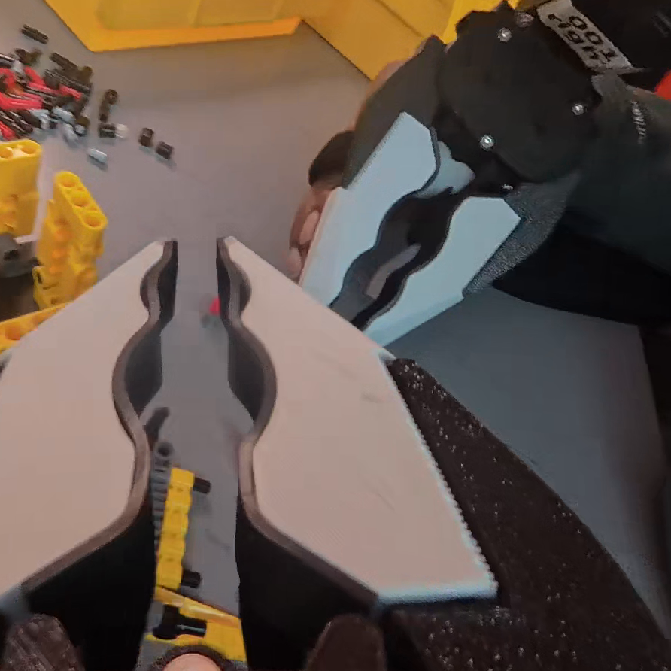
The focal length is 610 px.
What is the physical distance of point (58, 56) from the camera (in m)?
0.314

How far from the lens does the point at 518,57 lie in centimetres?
26.2

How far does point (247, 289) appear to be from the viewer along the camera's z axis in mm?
115

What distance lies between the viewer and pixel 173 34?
37.1 centimetres

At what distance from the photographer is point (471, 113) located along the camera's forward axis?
0.257 m

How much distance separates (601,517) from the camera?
0.311 m
